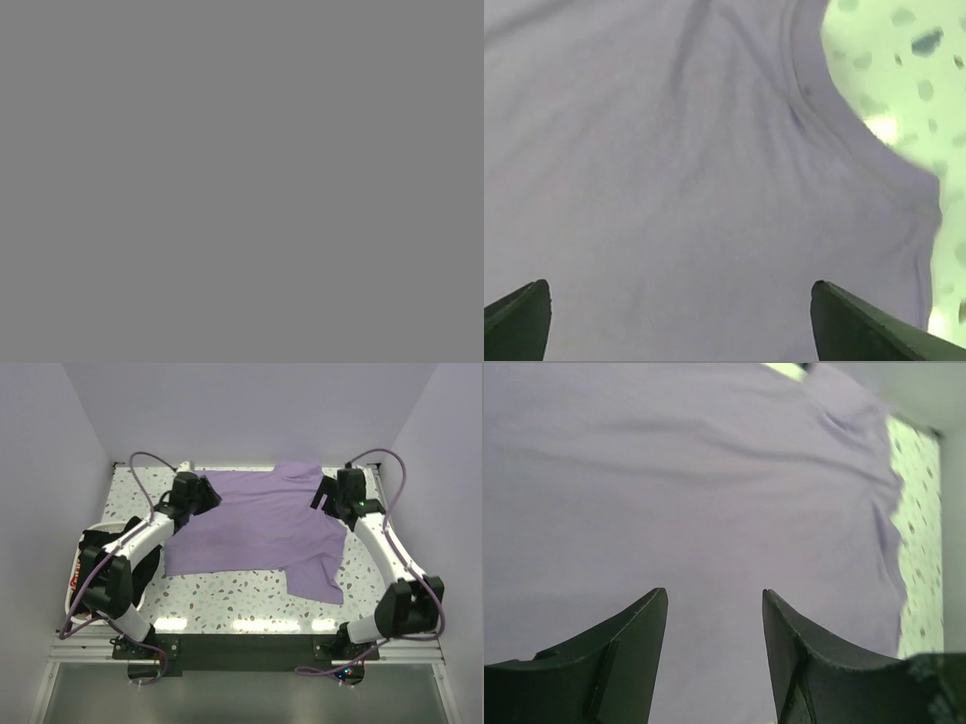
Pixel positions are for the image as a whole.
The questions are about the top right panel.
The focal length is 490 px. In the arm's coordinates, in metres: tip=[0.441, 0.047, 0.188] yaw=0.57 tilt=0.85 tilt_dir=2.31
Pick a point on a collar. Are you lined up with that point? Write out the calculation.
Collar: pixel (823, 68)
Where the gripper would land if it went straight down: (732, 252)
Gap right in the image ≈ 0.056 m
Gap up in the image ≈ 0.116 m
Image right, in the arm's axes = (cos(yaw), sin(yaw)) = (cos(0.57), sin(0.57)) = (0.842, 0.540)
Image up, in the arm's axes = (-sin(yaw), cos(yaw)) = (-0.540, 0.842)
Move = gap right · image right + gap up · image up = 0.056 · (0.842, 0.540) + 0.116 · (-0.540, 0.842) = (-0.015, 0.128) m
New position = tip + move = (0.441, 0.047) + (-0.015, 0.128) = (0.426, 0.175) m
Distance to move = √((-0.015)² + 0.128²) = 0.129 m
Lined up (within 0.02 m)? 0.129 ≥ 0.02, so no
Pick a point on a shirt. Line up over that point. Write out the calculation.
Shirt: pixel (589, 153)
Where the gripper would land if it went straight down: (732, 252)
Gap right in the image ≈ -0.098 m
Gap up in the image ≈ 0.066 m
Image right, in the arm's axes = (cos(yaw), sin(yaw)) = (cos(0.57), sin(0.57)) = (0.842, 0.540)
Image up, in the arm's axes = (-sin(yaw), cos(yaw)) = (-0.540, 0.842)
Move = gap right · image right + gap up · image up = -0.098 · (0.842, 0.540) + 0.066 · (-0.540, 0.842) = (-0.118, 0.003) m
New position = tip + move = (0.441, 0.047) + (-0.118, 0.003) = (0.323, 0.050) m
Distance to move = √((-0.118)² + 0.003²) = 0.118 m
Lined up before moving (within 0.02 m)? 0.118 ≥ 0.02, so no
